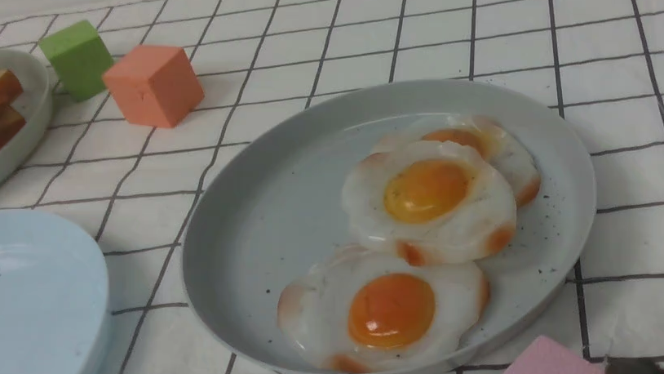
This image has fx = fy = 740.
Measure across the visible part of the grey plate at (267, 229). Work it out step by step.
True size: about 18.2 cm
Opposite edges: (182, 276), (594, 193)
Apparent size = sqrt((594 - 182)^2 + (276 - 193)^2) = 420 px
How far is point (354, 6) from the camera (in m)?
0.51
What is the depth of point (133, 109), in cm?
45.0
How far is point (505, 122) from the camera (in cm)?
37.2
